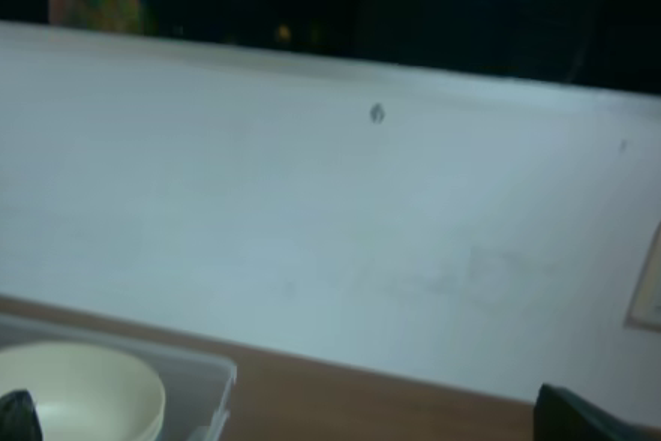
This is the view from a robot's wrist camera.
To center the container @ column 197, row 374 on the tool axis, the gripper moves 7.1 centimeters left and 21.9 centimeters down.
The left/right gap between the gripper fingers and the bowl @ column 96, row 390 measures 15.9 centimeters left.
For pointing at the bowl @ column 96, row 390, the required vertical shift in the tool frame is down.
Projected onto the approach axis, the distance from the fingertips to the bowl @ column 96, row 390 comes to 26.2 centimeters.
